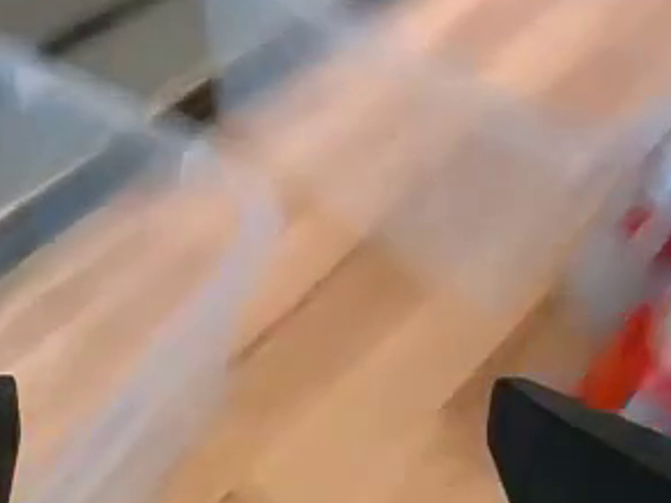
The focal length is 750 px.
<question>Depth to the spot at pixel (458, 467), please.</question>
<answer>35.4 cm</answer>
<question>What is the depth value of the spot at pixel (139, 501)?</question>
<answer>33.1 cm</answer>
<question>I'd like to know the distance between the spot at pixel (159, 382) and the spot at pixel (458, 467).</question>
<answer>14.7 cm</answer>
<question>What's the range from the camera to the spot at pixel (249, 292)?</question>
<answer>39.4 cm</answer>
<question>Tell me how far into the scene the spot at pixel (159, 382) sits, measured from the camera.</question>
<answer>36.3 cm</answer>
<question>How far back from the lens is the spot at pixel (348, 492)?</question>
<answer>34.2 cm</answer>
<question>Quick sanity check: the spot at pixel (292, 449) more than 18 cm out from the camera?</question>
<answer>Yep</answer>
